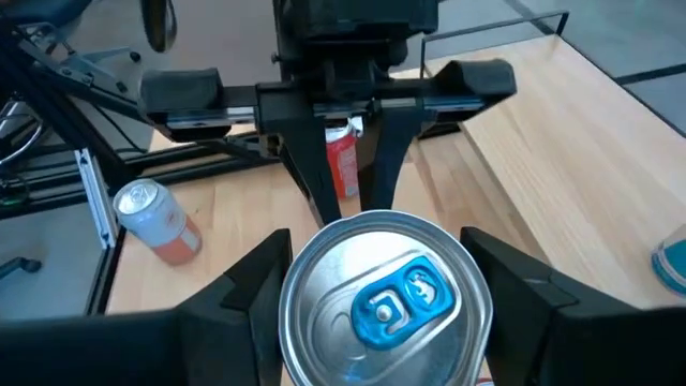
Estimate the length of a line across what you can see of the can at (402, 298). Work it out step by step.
Real span: about 4.8 cm
Edge pixels: (280, 298), (490, 298)
Span in the image = 490 - 280 = 210 px
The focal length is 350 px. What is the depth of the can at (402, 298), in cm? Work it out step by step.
Depth = focal length * real span / span in the image = 350 * 4.8 / 210 = 8.0 cm
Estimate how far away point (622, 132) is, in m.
0.360
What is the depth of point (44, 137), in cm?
203.8
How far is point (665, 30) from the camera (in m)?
2.073
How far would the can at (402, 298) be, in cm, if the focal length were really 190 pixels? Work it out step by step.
Depth = focal length * real span / span in the image = 190 * 4.8 / 210 = 4.3 cm
